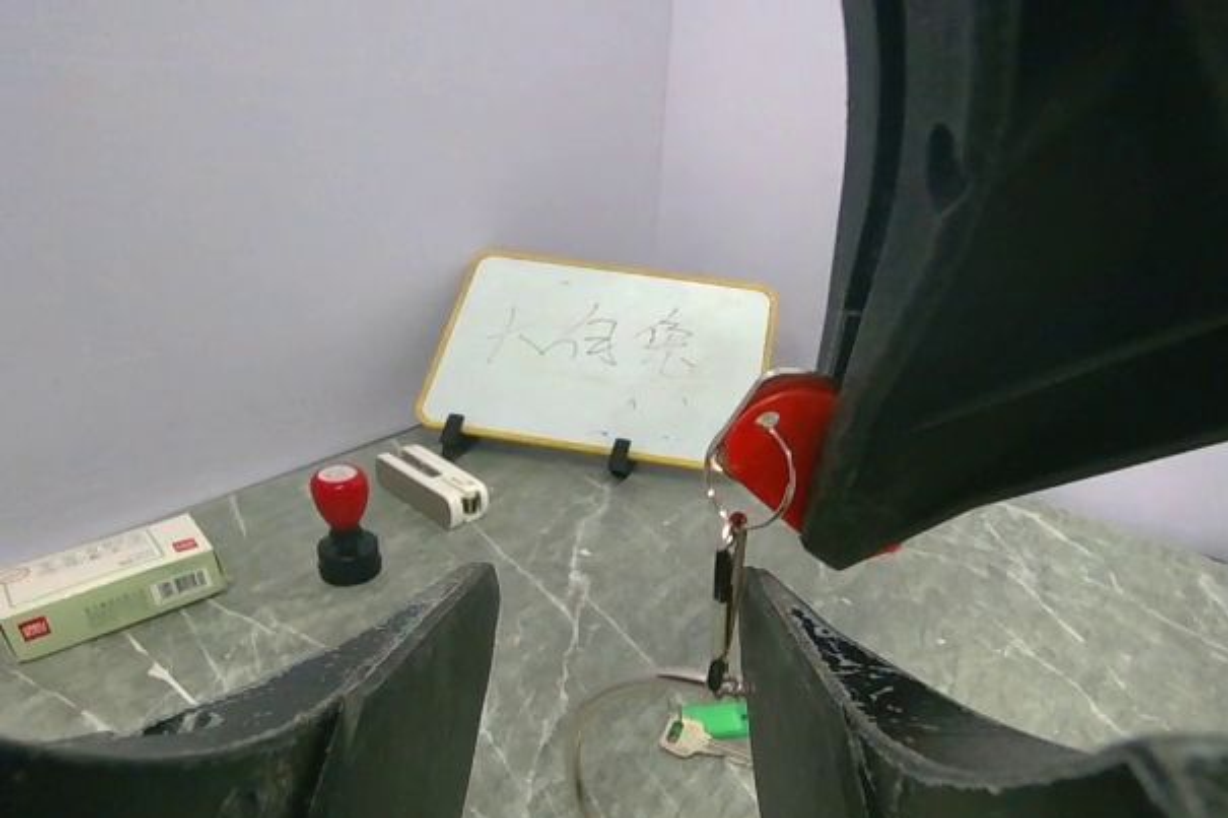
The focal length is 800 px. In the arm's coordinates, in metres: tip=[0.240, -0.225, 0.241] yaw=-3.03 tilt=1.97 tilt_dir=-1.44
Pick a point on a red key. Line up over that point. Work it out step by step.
Red key: at (780, 437)
Spot straight below the gripper: below the image
Gap right in the image ≈ 0.019 m
Gap up in the image ≈ -0.004 m
Image right, in the arm's axes = (cos(yaw), sin(yaw)) = (cos(-3.03), sin(-3.03)) = (-0.994, -0.111)
Image up, in the arm's axes = (-sin(yaw), cos(yaw)) = (0.111, -0.994)
Move = gap right * image right + gap up * image up = 0.019 * (-0.994, -0.111) + (-0.004) * (0.111, -0.994) = (-0.019, 0.002) m
Target = tip + move = (0.240, -0.225) + (-0.019, 0.002) = (0.221, -0.223) m
Distance to move = sqrt((-0.019)^2 + 0.002^2) = 0.019 m
Lined up before the move (within 0.02 m)? 0.019 < 0.02, so yes
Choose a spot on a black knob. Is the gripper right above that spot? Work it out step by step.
Black knob: at (339, 520)
Spot straight below the gripper: below the image
Gap right in the image ≈ -0.198 m
Gap up in the image ≈ 0.319 m
Image right, in the arm's axes = (cos(yaw), sin(yaw)) = (cos(-3.03), sin(-3.03)) = (-0.994, -0.111)
Image up, in the arm's axes = (-sin(yaw), cos(yaw)) = (0.111, -0.994)
Move = gap right * image right + gap up * image up = -0.198 * (-0.994, -0.111) + 0.319 * (0.111, -0.994) = (0.232, -0.295) m
Target = tip + move = (0.240, -0.225) + (0.232, -0.295) = (0.472, -0.520) m
Distance to move = sqrt(0.232^2 + (-0.295)^2) = 0.375 m
Lined up (within 0.02 m)? 0.375 >= 0.02, so no
